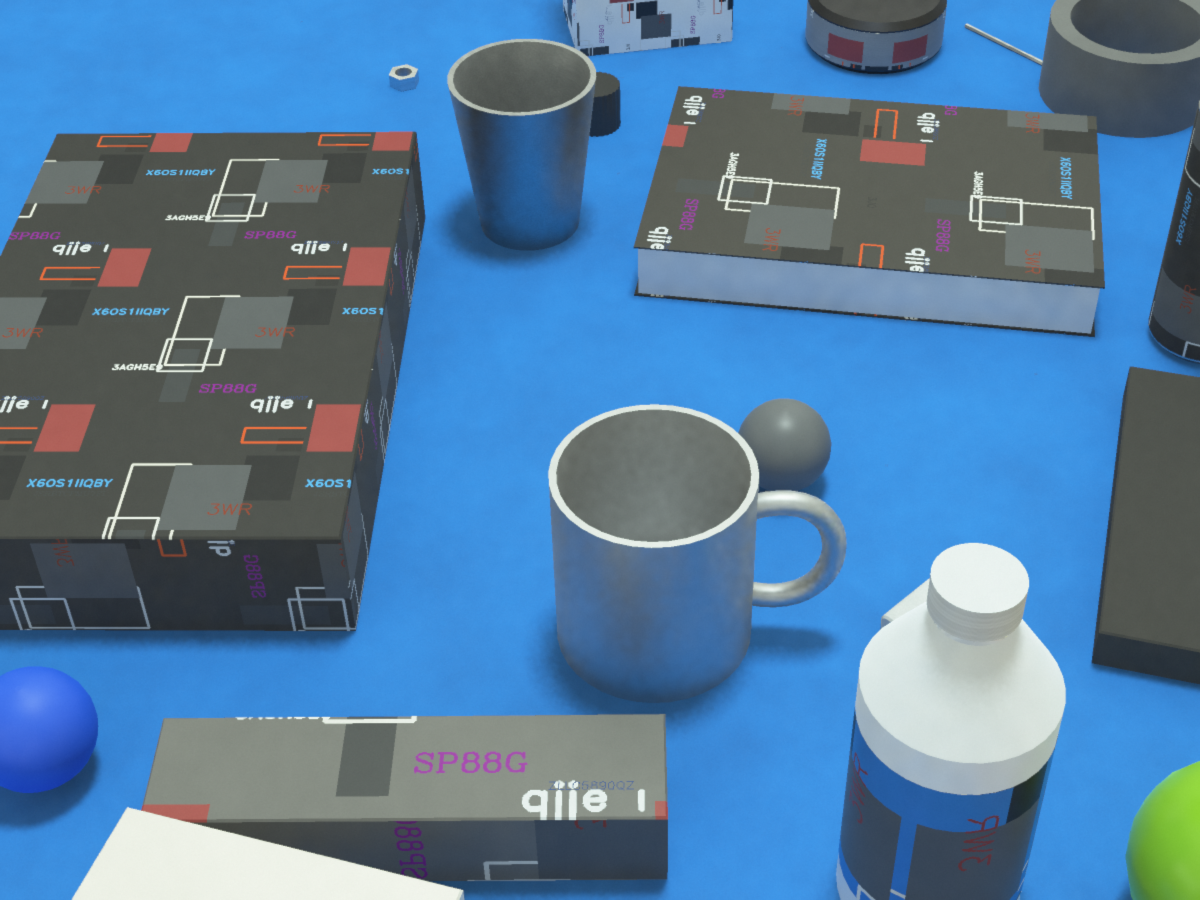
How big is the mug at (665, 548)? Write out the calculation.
Physical size ≈ 11.5 cm
Endpoints: (564, 438), (749, 641)
Apparent size = √((749 − 564)² + (641 − 438)²) = 275 px
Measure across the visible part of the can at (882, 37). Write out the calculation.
Physical size ≈ 8.2 cm
Endpoints: (806, 37), (942, 37)
Apparent size = 942 − 806 = 136 px
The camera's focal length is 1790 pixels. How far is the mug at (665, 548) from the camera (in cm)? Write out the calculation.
Distance = focal length × physical size ÷ apparent size = 1790 × 11.5 ÷ 275 = 74.9 cm
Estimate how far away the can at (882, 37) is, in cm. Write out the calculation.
Distance = focal length × physical size ÷ apparent size = 1790 × 8.2 ÷ 136 = 107.9 cm
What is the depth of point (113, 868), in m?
0.610
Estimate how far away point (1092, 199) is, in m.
0.933
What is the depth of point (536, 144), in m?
0.909
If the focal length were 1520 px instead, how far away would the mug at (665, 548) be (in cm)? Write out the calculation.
Distance = focal length × physical size ÷ apparent size = 1520 × 11.5 ÷ 275 = 63.6 cm
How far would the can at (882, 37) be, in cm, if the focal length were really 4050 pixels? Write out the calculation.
Distance = focal length × physical size ÷ apparent size = 4050 × 8.2 ÷ 136 = 244.2 cm
